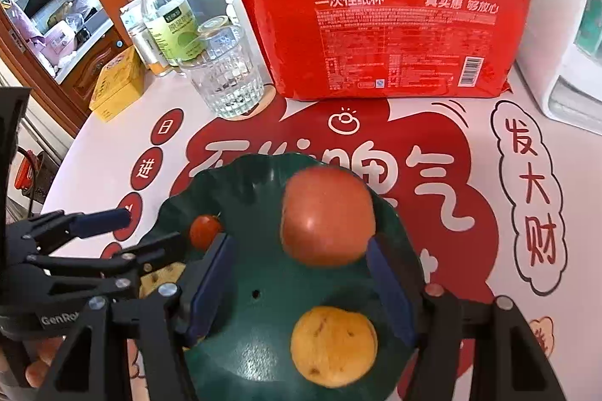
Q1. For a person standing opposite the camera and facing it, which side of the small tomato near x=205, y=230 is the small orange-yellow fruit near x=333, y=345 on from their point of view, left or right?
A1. Left.

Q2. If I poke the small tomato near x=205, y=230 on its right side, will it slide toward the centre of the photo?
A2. No.

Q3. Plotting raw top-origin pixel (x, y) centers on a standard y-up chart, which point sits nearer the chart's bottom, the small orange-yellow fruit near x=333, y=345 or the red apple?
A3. The red apple.

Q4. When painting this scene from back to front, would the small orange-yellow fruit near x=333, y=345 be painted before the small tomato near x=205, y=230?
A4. No.

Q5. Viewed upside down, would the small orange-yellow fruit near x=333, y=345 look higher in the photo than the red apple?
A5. Yes.

